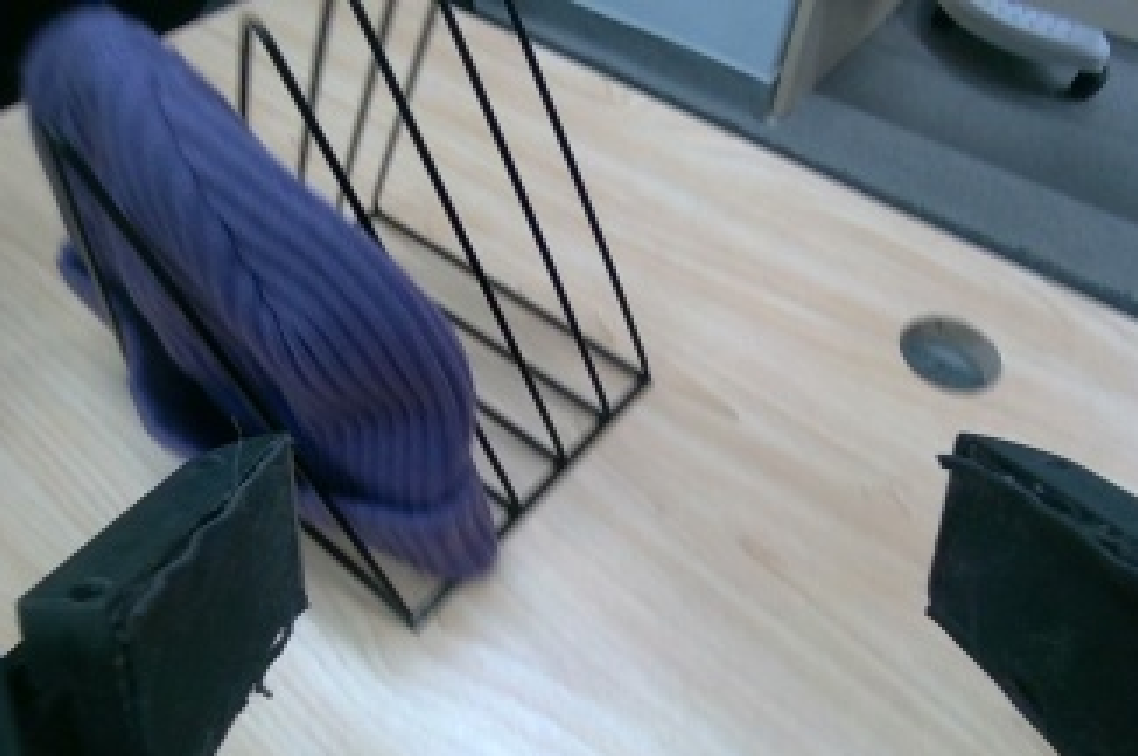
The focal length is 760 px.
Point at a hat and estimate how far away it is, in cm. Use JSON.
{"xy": [285, 351], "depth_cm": 20.6}
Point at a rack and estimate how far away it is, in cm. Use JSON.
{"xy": [512, 264], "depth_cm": 40.9}
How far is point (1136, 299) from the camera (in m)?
1.211
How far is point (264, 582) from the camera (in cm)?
8.3
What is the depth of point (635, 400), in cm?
35.8
